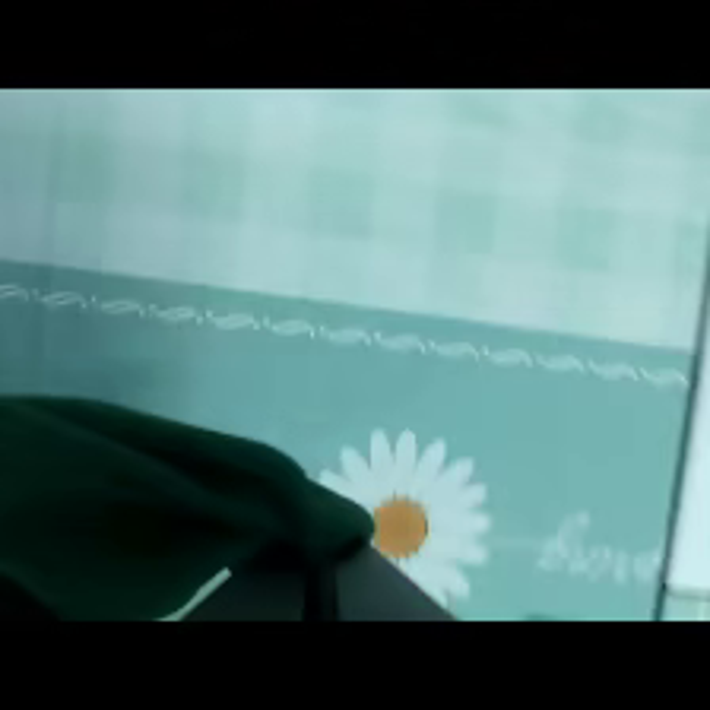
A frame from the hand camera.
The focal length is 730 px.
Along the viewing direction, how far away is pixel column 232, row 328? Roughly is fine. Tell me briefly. About 46 centimeters from the camera.
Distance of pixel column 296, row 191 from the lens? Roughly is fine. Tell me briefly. Roughly 46 centimeters.
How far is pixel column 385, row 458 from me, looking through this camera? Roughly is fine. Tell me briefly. I'd say 47 centimeters.
